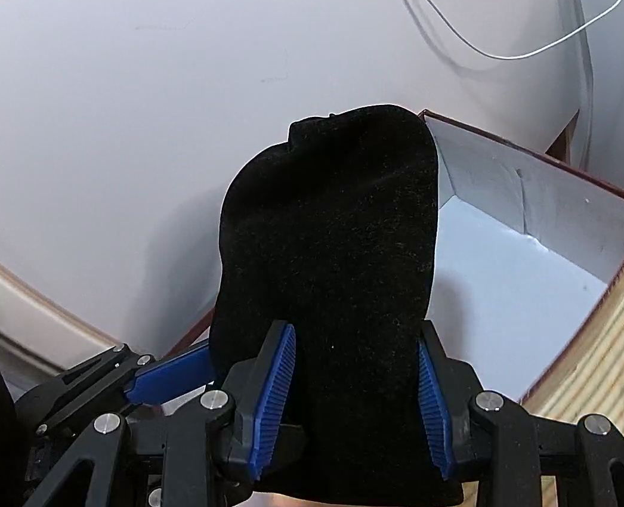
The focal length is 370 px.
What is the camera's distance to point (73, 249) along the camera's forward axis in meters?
0.199

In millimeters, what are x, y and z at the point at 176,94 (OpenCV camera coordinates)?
(-80, -90, 188)

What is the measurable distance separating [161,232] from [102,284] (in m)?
0.056

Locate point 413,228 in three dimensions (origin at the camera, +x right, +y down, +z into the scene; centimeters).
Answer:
(3.3, -0.8, 11.5)

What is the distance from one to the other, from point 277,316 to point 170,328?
6.68 inches

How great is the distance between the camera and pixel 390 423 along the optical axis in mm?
105

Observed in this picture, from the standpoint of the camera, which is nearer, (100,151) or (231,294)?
(231,294)

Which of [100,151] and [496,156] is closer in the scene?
[100,151]

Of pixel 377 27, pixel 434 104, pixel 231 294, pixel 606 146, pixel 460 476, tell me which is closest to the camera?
pixel 460 476

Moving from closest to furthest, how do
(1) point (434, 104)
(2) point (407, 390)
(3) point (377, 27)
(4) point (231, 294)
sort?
(2) point (407, 390)
(4) point (231, 294)
(3) point (377, 27)
(1) point (434, 104)

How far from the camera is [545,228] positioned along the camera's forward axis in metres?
0.234

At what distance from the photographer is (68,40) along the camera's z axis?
0.457ft

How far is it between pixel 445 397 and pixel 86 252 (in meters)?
0.221

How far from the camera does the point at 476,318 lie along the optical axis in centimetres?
25.5

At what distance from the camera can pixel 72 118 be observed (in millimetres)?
163

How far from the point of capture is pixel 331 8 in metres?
0.200

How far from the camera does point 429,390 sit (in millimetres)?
85

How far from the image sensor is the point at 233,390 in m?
0.085

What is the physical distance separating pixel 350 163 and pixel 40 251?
0.648ft

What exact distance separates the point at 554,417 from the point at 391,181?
0.638 ft

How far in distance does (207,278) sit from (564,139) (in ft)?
1.880

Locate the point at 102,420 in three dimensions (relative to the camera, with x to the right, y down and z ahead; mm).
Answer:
(-49, 38, 68)

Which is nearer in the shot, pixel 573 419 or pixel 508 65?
pixel 573 419
